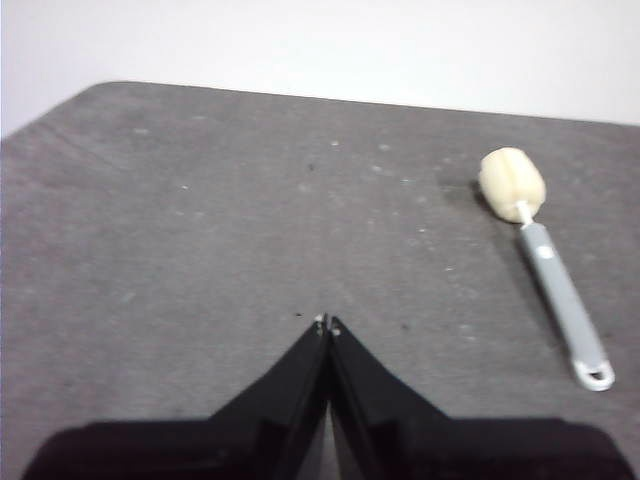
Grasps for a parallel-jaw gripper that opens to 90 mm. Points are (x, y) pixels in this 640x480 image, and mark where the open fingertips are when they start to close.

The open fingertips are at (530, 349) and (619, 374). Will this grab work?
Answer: No

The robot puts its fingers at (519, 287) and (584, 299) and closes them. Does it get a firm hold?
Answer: Yes

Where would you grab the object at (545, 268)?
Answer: [[510, 282], [589, 294]]

